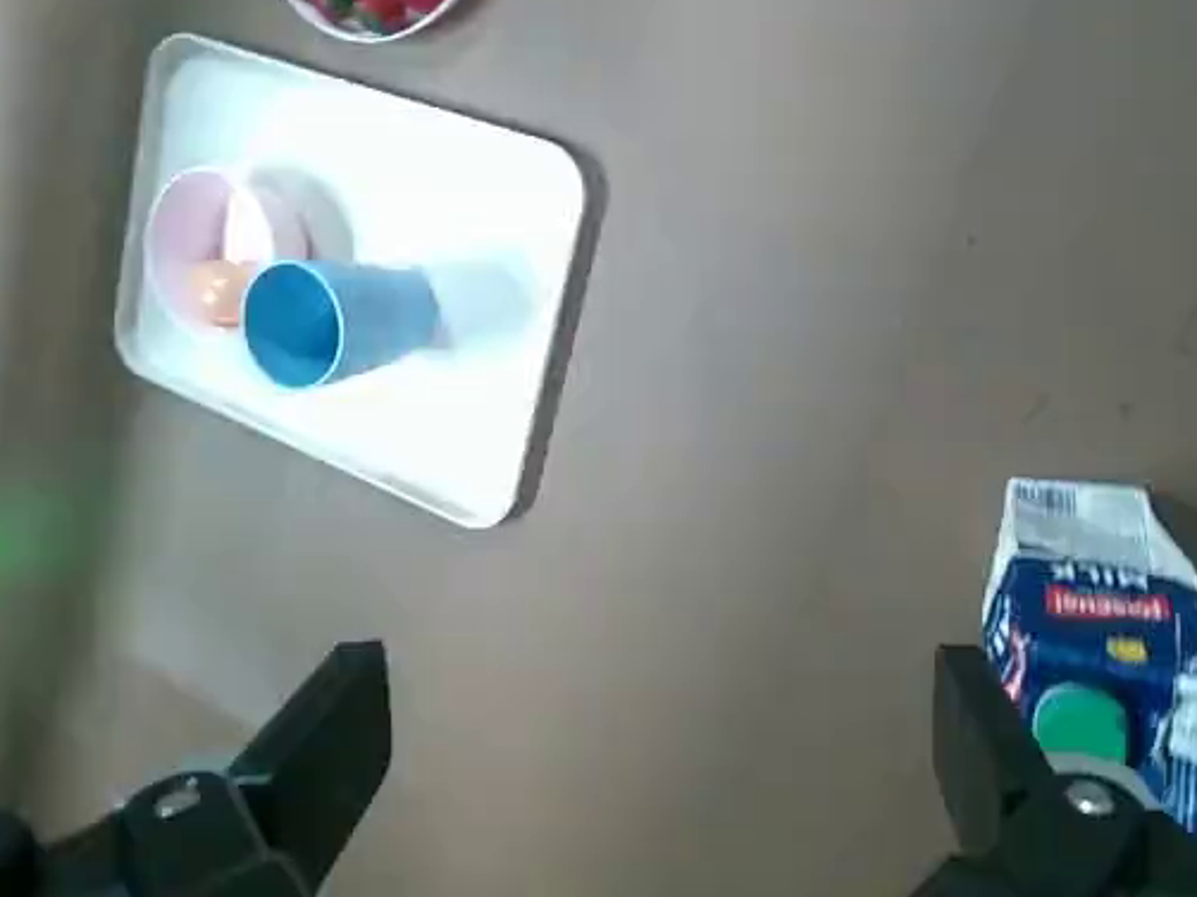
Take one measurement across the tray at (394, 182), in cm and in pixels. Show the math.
True span ≈ 26.7 cm
Opposite edges: (286, 443), (389, 95)
Apparent span = √((389 - 286)² + (443 - 95)²) = 363 px
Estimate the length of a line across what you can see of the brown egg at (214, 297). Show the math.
True span ≈ 4.3 cm
Opposite edges: (208, 320), (225, 263)
Apparent span = √((225 - 208)² + (320 - 263)²) = 59 px
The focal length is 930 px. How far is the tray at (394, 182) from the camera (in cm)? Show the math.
Distance from the camera = focal length · true span / apparent span = 930 · 26.7 / 363 = 68.4 cm
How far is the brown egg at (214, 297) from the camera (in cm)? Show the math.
Distance from the camera = focal length · true span / apparent span = 930 · 4.3 / 59 = 67.8 cm
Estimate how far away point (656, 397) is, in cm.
58.0
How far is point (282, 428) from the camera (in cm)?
68.0
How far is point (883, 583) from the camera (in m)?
0.543
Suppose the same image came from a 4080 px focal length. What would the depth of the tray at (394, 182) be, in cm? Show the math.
Distance from the camera = focal length · true span / apparent span = 4080 · 26.7 / 363 = 300.1 cm
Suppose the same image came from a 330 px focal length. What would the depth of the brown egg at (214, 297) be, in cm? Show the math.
Distance from the camera = focal length · true span / apparent span = 330 · 4.3 / 59 = 24.1 cm
